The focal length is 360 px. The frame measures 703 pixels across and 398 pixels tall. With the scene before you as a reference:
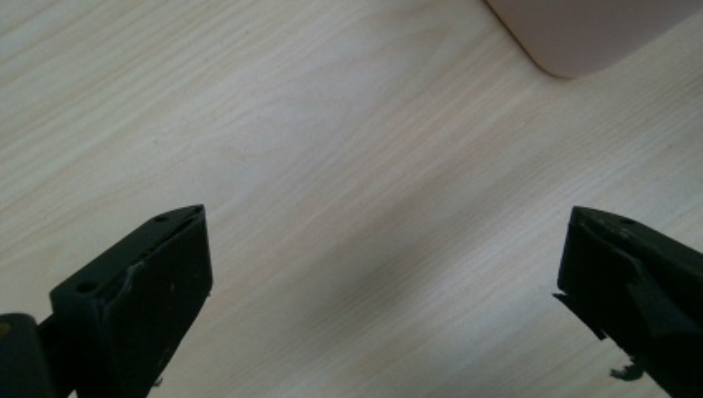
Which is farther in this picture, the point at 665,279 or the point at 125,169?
the point at 125,169

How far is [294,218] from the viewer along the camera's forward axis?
168mm

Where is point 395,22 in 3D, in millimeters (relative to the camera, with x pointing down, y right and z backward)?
(-86, 21, -174)

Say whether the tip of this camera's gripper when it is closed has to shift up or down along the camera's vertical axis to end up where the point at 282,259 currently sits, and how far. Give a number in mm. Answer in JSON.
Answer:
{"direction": "down", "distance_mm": 21}

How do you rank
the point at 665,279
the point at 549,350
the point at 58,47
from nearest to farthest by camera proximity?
the point at 665,279
the point at 549,350
the point at 58,47

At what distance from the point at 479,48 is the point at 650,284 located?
5.41 inches

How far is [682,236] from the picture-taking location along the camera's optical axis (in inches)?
6.25

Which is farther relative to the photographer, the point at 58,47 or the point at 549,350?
the point at 58,47

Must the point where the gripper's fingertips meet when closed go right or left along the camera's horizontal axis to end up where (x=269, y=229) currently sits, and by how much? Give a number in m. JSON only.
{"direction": "left", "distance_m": 0.048}

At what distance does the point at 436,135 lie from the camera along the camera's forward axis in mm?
168

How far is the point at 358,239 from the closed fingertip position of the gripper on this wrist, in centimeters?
5.4

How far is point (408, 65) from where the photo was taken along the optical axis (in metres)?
0.17

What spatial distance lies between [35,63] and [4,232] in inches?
3.36

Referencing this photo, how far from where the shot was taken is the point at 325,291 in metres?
0.17

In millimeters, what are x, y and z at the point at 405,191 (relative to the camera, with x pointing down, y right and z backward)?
(-3, 25, -167)

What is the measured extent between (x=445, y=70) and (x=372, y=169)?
59 mm

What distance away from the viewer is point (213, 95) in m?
0.17

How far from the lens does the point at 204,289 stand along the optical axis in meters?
0.09

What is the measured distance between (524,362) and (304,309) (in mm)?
100

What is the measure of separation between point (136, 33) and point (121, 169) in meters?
0.07

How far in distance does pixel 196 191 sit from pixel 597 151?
0.19 meters

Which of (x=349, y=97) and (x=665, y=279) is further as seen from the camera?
(x=349, y=97)

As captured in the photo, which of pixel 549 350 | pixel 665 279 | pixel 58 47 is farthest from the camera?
pixel 58 47

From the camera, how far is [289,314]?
165 millimetres

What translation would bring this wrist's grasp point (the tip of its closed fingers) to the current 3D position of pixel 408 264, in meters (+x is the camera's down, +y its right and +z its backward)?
(0.022, 0.017, -0.050)

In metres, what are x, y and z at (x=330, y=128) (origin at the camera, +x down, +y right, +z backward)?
(-0.033, -0.010, -0.171)

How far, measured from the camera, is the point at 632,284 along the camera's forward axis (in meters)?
0.07
